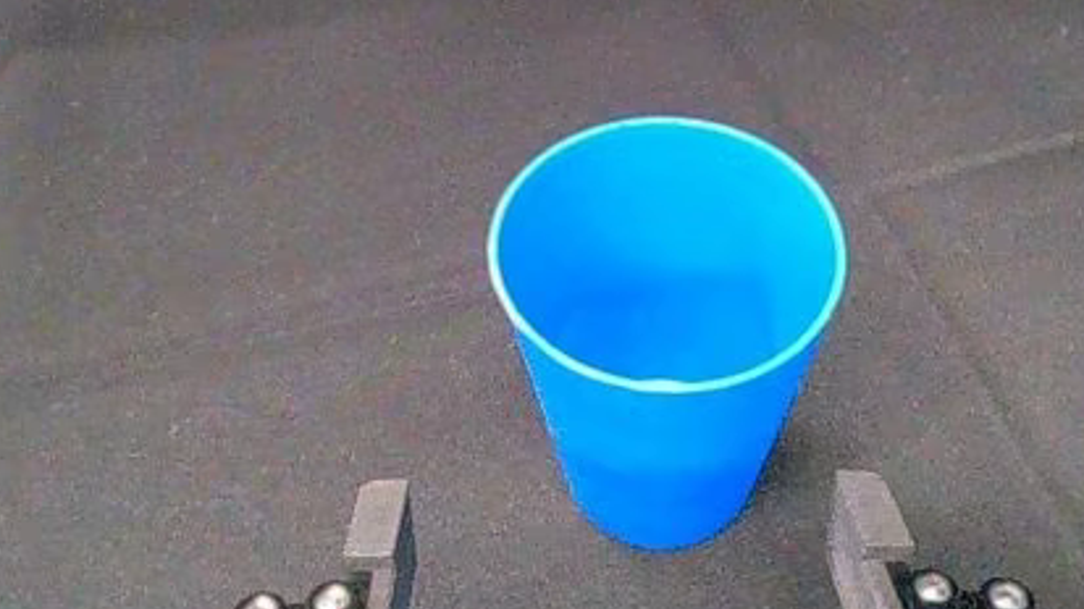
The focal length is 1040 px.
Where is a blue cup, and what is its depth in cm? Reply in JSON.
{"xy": [665, 250], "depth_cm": 22.8}
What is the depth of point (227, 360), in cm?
27.1
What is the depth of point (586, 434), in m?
0.189
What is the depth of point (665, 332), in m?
0.245
